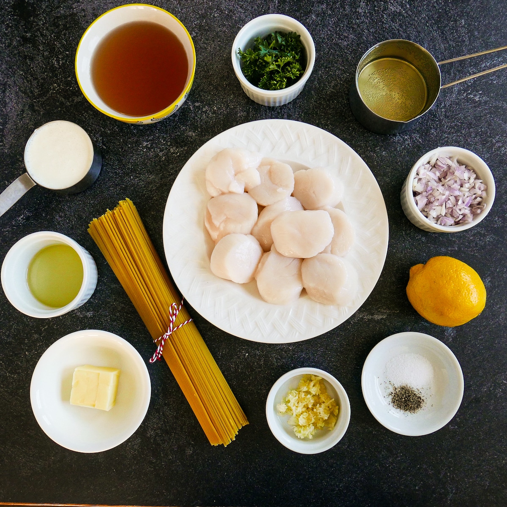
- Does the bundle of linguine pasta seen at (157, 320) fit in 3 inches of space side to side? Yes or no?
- yes
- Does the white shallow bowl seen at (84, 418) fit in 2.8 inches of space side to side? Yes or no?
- no
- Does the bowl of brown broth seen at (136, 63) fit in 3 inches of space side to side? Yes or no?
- no
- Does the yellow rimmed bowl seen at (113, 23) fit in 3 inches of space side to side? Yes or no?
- no
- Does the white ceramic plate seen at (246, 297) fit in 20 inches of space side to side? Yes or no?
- yes
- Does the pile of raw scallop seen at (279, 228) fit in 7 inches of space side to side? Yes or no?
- yes
